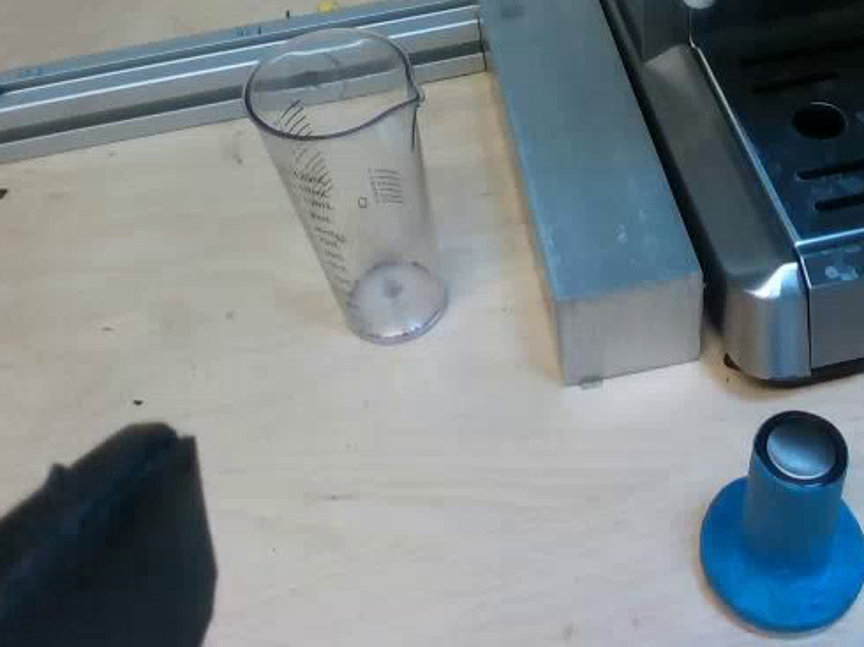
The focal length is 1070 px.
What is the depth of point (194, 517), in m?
0.114
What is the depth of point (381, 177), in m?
0.339
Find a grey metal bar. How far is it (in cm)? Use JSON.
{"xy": [575, 136], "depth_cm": 40.3}
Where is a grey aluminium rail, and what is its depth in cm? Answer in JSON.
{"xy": [214, 67], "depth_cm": 48.3}
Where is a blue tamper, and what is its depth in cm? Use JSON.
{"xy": [785, 524], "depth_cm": 30.8}
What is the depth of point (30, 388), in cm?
41.0
